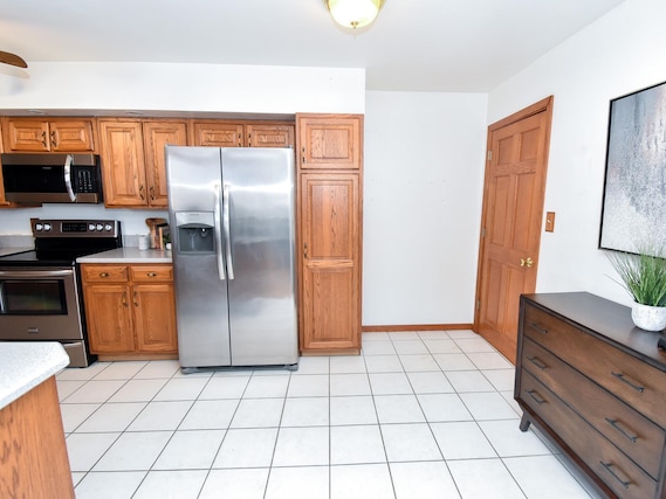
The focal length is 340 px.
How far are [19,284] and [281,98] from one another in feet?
8.25

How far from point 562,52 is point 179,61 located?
9.08 feet

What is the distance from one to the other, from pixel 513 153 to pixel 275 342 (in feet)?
8.29

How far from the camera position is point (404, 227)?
3382 millimetres

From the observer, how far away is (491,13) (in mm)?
1863

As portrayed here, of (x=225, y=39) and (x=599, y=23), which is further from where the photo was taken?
(x=225, y=39)

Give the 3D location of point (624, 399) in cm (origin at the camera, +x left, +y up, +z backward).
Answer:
(-116, -59, -128)

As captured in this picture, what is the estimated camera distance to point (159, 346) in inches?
114

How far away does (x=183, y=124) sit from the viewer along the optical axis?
2913 millimetres

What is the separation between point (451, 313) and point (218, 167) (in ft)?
8.77

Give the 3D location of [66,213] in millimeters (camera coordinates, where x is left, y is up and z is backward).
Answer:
(2518, 344, -3315)

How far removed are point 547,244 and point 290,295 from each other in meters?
1.94

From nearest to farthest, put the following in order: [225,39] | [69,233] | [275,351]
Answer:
[225,39] < [275,351] < [69,233]

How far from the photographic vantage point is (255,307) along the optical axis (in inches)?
104

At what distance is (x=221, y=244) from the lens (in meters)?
2.50

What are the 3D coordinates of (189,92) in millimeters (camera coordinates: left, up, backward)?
(1137, 1247, -2733)

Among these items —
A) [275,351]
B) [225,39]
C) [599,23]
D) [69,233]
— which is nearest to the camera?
[599,23]

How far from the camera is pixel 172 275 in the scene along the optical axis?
2768mm

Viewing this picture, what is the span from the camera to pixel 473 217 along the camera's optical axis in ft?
11.1

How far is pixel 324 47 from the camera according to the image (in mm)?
2357

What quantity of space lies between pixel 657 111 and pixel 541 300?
1.05 m

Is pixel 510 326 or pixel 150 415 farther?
pixel 510 326

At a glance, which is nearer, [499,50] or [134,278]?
[499,50]
